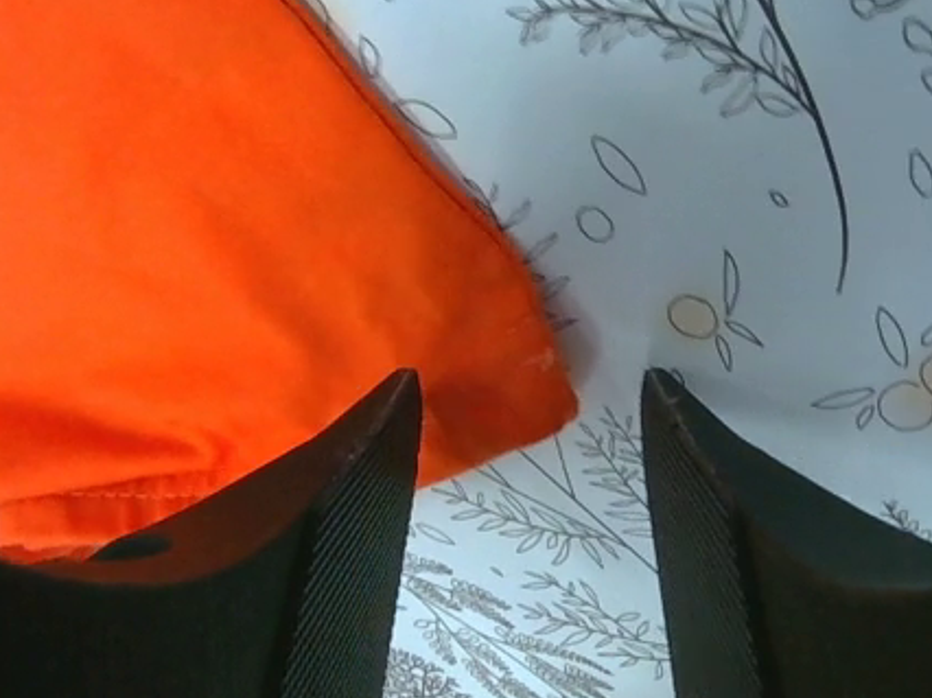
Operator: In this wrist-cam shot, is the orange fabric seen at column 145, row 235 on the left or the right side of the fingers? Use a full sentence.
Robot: For alignment with the orange fabric seen at column 145, row 235, the direction of travel is left.
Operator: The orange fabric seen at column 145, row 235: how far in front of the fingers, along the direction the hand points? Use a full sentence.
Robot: The approach depth from the fingertips to the orange fabric seen at column 145, row 235 is about 2.7 centimeters.
